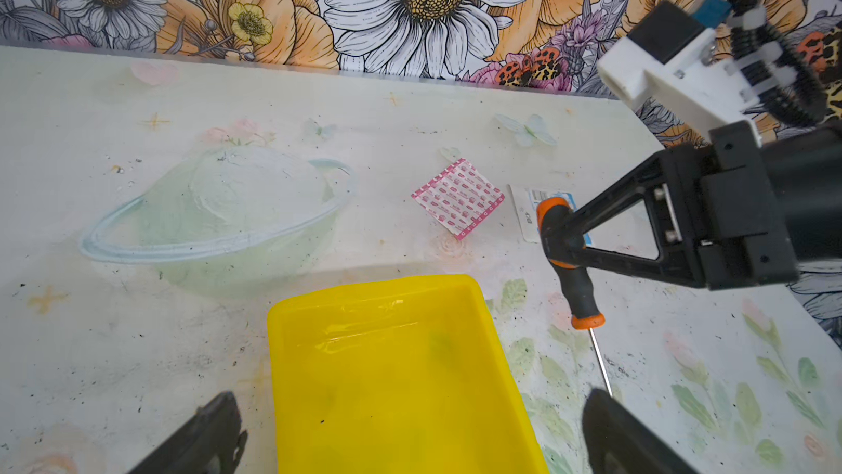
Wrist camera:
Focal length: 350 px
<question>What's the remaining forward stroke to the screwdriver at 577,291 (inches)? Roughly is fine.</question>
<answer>4 inches</answer>
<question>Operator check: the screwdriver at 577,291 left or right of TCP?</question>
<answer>right</answer>
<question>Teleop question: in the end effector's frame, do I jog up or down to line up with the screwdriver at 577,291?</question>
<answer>down</answer>
